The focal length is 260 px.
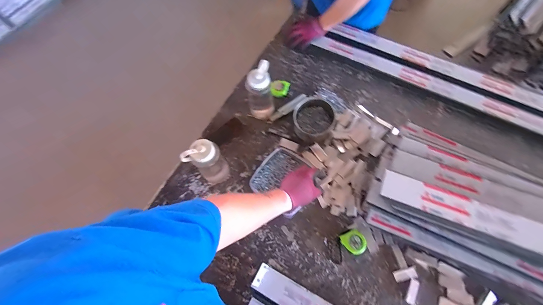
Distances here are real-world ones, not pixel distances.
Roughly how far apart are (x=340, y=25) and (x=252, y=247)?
94.4cm

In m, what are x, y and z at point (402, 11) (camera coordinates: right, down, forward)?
(1.149, -1.231, 2.232)

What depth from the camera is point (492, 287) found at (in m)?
0.70

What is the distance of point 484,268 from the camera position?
2.217ft

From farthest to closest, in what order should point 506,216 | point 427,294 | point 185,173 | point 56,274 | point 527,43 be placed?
point 527,43
point 185,173
point 427,294
point 506,216
point 56,274

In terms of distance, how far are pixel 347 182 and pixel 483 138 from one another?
21.62 inches

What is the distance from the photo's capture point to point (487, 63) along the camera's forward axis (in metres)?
1.64

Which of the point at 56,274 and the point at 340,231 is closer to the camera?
the point at 56,274

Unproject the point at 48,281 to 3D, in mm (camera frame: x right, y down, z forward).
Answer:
(-173, 100, 198)

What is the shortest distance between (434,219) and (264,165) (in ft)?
1.67

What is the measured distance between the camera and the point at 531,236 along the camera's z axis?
1.861 feet

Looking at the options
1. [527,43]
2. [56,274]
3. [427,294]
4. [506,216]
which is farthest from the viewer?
[527,43]

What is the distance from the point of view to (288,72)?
109.4 cm

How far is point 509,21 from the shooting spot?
1555 millimetres

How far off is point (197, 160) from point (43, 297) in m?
0.55

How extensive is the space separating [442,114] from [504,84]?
29.8 cm

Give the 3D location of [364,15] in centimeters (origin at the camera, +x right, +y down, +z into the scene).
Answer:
(38.1, -56.4, 105.0)

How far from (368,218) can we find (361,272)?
0.543 feet

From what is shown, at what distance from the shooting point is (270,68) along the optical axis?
1.09m

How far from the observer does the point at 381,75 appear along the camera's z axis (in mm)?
1069

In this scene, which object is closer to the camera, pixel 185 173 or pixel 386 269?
pixel 386 269

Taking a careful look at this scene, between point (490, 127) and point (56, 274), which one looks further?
point (490, 127)

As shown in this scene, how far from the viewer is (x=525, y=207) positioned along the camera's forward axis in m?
0.64
